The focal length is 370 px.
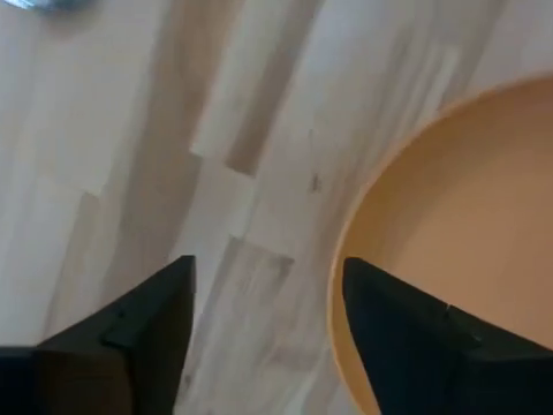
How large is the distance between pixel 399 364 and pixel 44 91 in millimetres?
249

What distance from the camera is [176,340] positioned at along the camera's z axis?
8.1cm

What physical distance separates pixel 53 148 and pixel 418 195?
0.772 feet

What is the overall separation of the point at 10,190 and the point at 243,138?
0.159 metres

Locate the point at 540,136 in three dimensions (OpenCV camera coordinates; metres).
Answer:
(0.160, -0.043, 0.241)

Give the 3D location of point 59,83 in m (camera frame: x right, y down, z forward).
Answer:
(-0.137, -0.078, 0.223)

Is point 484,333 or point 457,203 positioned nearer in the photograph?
point 484,333

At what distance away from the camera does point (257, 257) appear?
0.245 meters

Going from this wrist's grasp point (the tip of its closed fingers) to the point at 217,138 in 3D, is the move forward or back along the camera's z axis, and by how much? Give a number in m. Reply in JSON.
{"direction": "forward", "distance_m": 0.123}

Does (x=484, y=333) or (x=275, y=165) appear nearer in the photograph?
(x=484, y=333)

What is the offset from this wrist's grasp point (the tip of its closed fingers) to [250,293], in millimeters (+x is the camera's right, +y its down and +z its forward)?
(-18, 37, 139)

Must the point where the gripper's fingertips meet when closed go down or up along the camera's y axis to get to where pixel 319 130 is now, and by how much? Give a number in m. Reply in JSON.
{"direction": "up", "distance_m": 0.068}

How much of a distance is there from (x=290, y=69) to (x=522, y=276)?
0.198 m

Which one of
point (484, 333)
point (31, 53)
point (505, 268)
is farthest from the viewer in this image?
point (505, 268)

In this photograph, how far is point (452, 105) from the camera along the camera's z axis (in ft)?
0.776

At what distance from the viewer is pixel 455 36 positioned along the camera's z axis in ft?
0.758

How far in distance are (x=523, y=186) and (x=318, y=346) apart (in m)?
0.165

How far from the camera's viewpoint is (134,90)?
0.742 ft

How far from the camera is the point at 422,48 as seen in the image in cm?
23.1

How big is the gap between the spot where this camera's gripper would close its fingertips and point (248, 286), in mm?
143

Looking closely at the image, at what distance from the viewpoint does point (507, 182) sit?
0.801 feet

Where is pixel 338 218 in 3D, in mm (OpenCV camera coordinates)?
(39, 7, 243)

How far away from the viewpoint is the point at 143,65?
224mm

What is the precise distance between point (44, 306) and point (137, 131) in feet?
0.453

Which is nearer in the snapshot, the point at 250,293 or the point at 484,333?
the point at 484,333

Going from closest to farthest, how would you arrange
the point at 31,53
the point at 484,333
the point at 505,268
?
the point at 484,333 < the point at 31,53 < the point at 505,268

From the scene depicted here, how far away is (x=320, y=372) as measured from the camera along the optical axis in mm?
259
